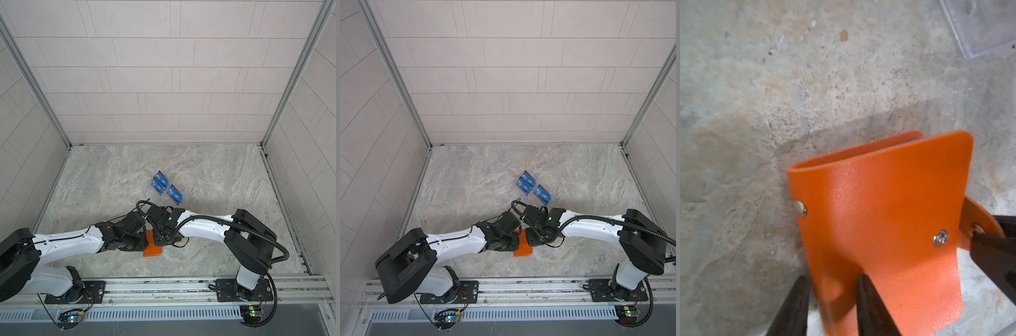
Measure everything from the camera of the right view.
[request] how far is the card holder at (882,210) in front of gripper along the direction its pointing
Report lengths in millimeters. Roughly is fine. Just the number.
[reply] 6
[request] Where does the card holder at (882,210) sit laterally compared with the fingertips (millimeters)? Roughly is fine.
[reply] right by 22
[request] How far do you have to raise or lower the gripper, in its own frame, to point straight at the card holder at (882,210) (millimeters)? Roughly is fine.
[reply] up by 35
